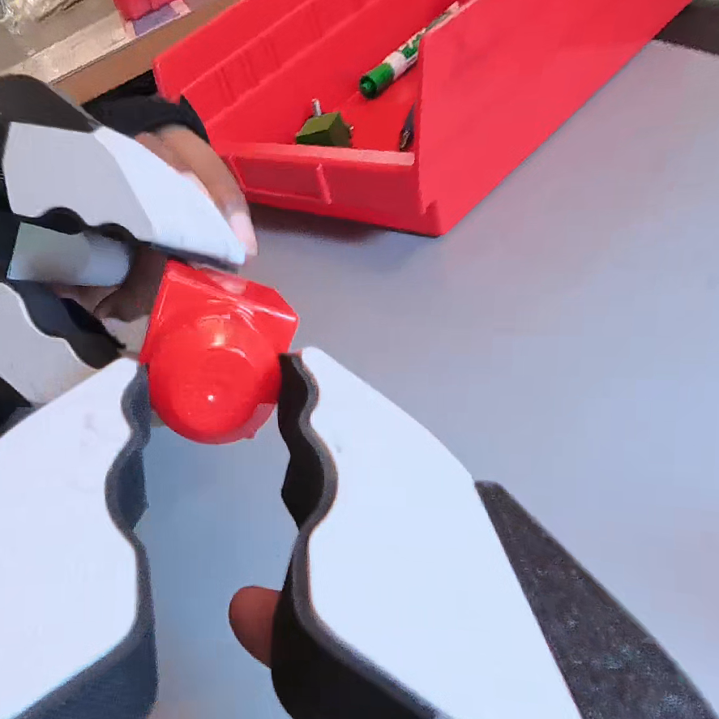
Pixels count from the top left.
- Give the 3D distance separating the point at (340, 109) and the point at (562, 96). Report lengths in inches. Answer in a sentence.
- A straight line from the point at (340, 109) to the point at (562, 96) would be 7.3 inches long.
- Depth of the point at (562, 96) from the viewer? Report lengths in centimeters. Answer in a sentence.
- The point at (562, 96) is at a depth of 40.4 centimeters.
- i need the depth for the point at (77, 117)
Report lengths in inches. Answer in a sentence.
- The distance from the camera to the point at (77, 117) is 6.7 inches.
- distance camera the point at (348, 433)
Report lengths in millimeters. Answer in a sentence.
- From where the picture was taken, the point at (348, 433) is about 104 millimeters away.
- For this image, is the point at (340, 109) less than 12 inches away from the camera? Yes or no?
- No.
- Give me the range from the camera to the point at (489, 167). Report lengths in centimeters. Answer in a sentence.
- From the viewpoint of this photo, the point at (489, 167) is 37.3 centimeters away.
